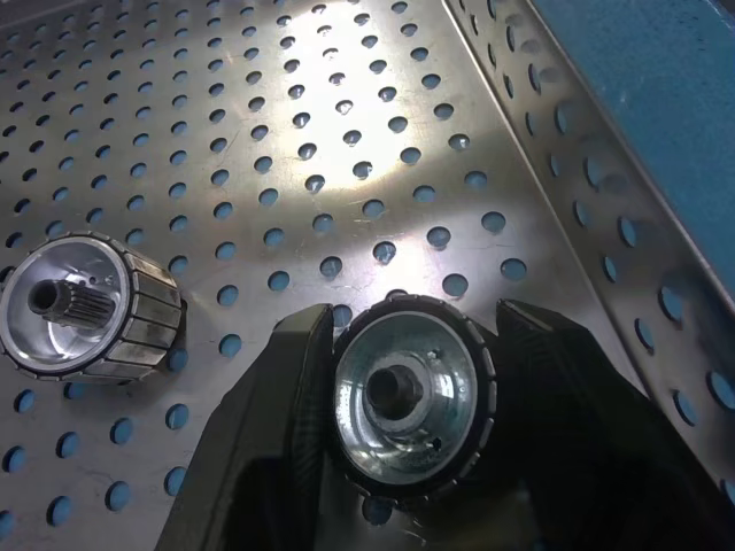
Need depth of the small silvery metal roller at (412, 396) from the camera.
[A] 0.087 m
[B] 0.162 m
A
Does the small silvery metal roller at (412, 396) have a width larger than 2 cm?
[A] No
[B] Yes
B
